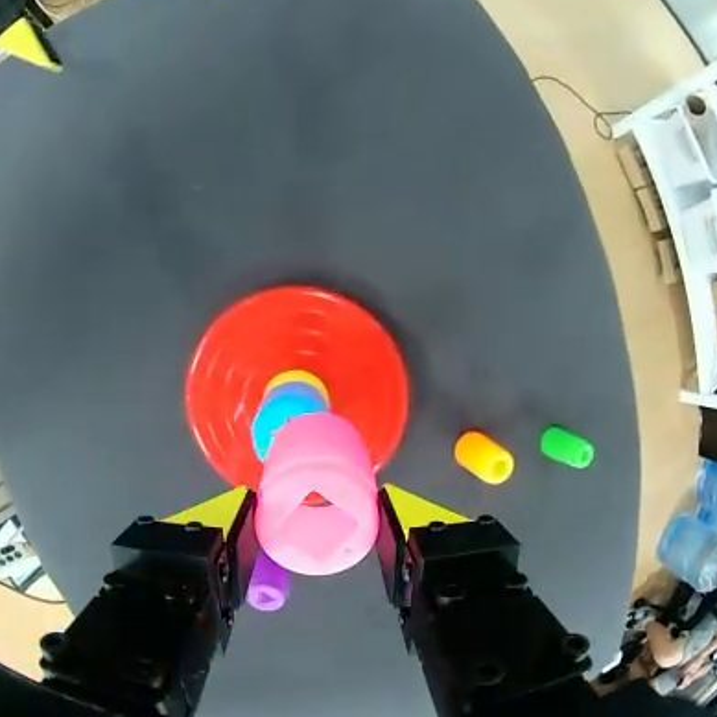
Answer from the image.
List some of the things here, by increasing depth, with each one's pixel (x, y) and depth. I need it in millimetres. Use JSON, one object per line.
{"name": "purple plastic cup", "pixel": [268, 588], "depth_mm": 259}
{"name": "red plate", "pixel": [266, 334], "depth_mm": 279}
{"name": "yellow plastic cup", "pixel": [478, 454], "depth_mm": 284}
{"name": "green plastic cup", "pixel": [559, 445], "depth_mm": 300}
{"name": "cardboard box", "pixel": [629, 155], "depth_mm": 999}

